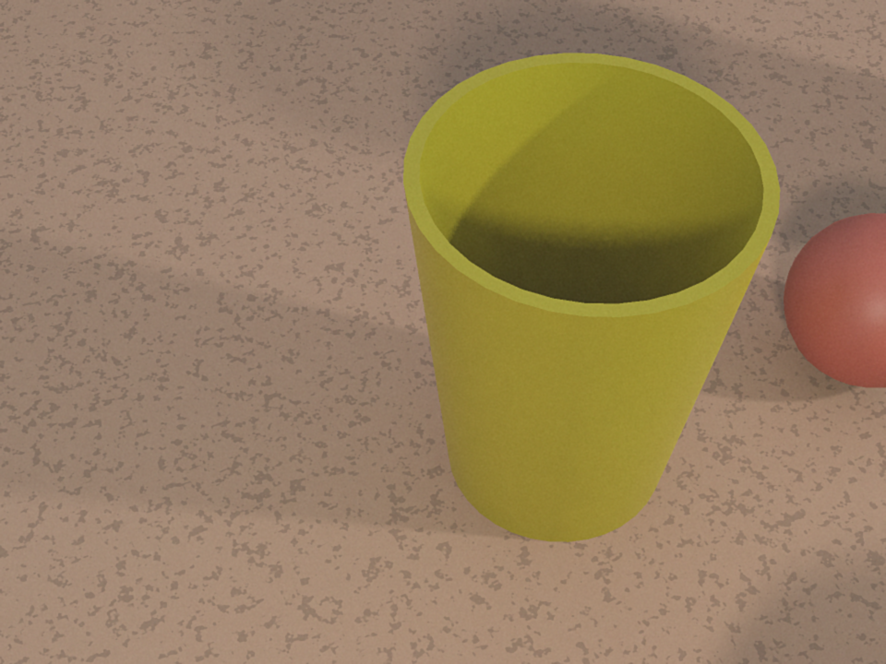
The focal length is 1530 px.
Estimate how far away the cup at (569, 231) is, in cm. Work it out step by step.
True size: about 10.0 cm
Edge pixels: (456, 481), (647, 62)
Size in pixels = sqrt((647 - 456)^2 + (481 - 62)^2) = 460 px
Depth = focal length * true size / size in pixels = 1530 * 10.0 / 460 = 33.3 cm
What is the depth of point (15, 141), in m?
0.41
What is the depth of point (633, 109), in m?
0.31
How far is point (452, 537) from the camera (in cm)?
33.5
